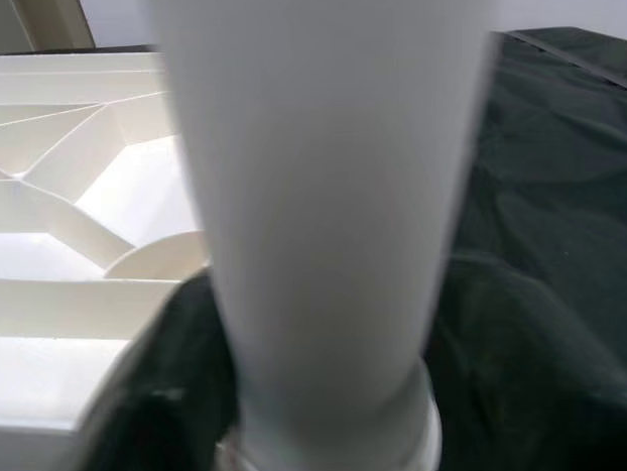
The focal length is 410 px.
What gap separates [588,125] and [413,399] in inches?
11.37

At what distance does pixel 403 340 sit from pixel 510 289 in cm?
2.0

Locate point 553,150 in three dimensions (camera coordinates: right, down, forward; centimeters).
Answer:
(14.9, -5.2, 25.2)

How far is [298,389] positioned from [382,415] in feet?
0.048

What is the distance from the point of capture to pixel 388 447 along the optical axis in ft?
0.230

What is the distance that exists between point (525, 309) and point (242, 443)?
0.052 meters

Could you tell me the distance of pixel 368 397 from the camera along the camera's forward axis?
0.205 feet

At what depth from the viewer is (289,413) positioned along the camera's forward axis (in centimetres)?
6.6

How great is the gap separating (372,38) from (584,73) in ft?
1.427

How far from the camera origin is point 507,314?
0.202ft

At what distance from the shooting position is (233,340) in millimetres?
64

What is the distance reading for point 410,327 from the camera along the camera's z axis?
5.9 centimetres

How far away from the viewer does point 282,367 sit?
2.38 inches

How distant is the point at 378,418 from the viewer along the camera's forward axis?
0.216ft

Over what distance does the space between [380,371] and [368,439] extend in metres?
0.017

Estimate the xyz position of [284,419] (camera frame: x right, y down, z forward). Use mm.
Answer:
(-5, 30, 68)

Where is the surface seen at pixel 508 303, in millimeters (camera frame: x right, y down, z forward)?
(30, 10, 62)

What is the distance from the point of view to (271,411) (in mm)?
67
